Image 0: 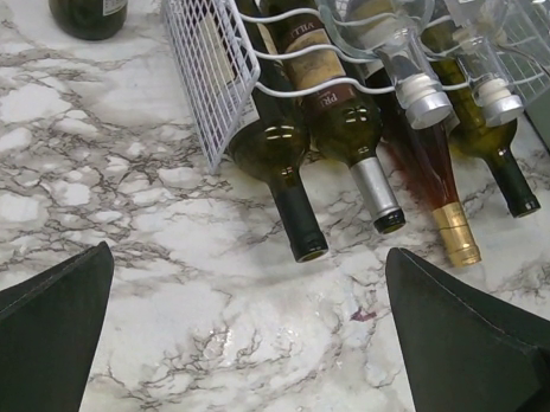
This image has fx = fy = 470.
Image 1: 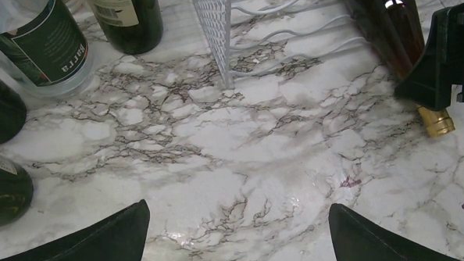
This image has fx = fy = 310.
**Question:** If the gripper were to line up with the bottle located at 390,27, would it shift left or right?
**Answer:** right

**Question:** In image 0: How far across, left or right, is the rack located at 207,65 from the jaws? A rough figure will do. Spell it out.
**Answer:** left: five centimetres

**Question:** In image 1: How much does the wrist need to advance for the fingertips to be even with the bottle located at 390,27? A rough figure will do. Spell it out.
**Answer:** thirty centimetres

